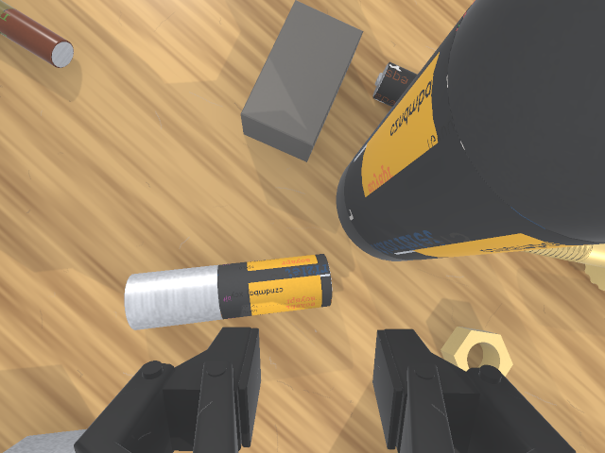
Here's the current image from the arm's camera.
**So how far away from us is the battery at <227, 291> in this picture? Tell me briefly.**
The depth of the battery at <227, 291> is 11.6 cm.

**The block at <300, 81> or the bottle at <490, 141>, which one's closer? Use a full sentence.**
Depth-wise, of the bottle at <490, 141> and the block at <300, 81>, the nearer is the bottle.

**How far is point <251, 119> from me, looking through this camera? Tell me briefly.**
Point <251, 119> appears at a camera distance of 12.4 cm.

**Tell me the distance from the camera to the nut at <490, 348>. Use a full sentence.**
From the look of it, the nut at <490, 348> is 13.5 cm from the camera.

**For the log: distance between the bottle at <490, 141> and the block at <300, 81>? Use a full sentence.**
The bottle at <490, 141> and the block at <300, 81> sit about 9.1 cm from each other.

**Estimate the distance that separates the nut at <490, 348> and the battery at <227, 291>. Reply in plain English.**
Straight-line distance, the nut at <490, 348> to the battery at <227, 291>: 9.8 cm.

